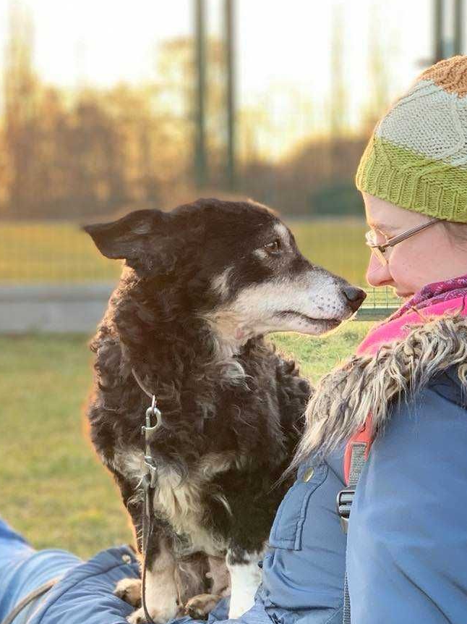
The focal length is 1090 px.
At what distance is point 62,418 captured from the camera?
6.31 metres

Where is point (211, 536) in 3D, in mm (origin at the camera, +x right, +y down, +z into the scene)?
(-50, 509, 2460)

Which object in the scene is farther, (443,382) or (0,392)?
(0,392)

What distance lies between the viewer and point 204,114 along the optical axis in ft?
31.8

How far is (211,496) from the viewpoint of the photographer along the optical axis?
2.41m

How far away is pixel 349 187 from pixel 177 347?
6.75 metres

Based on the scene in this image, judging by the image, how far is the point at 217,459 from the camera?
241cm

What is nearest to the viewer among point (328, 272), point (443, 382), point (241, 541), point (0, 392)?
point (443, 382)

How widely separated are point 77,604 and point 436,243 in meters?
0.99

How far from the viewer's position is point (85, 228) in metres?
2.47

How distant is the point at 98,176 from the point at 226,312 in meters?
7.68

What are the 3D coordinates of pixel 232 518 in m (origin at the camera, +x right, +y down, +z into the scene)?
(0.00, 0.46, 2.41)

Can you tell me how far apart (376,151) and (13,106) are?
888 cm

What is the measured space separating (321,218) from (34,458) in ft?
13.9

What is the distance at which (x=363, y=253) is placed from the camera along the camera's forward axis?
557cm

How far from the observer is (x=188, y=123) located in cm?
976

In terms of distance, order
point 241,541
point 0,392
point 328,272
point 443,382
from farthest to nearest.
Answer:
point 0,392 → point 328,272 → point 241,541 → point 443,382

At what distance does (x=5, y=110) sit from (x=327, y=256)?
4.68m

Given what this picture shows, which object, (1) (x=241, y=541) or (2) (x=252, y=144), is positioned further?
(2) (x=252, y=144)

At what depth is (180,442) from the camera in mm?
2413

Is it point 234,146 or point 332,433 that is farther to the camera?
point 234,146

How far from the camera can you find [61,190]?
1014cm

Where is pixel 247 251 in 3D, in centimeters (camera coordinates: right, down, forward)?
(3, -15, 275)
